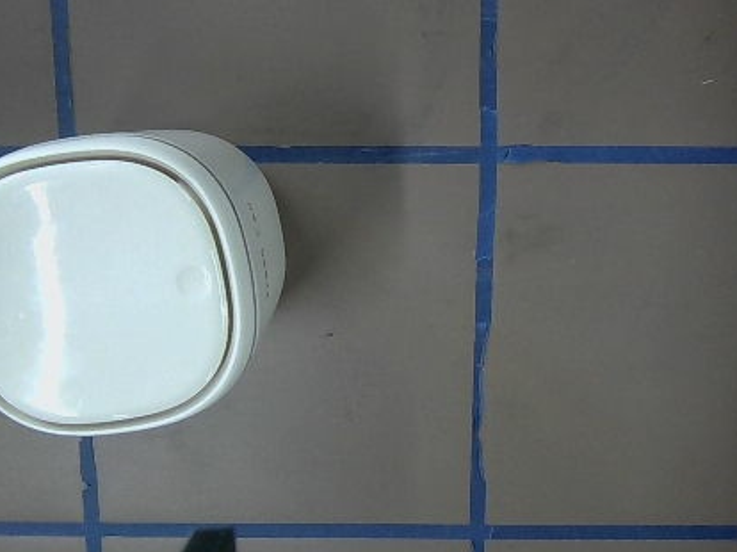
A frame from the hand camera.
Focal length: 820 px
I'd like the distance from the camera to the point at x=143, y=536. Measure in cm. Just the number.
54.1
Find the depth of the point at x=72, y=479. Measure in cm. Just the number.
53.5
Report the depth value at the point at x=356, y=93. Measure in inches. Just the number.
18.4
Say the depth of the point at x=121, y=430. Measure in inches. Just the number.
14.7
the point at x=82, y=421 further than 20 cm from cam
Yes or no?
Yes.
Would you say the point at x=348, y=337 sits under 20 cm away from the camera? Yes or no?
No.
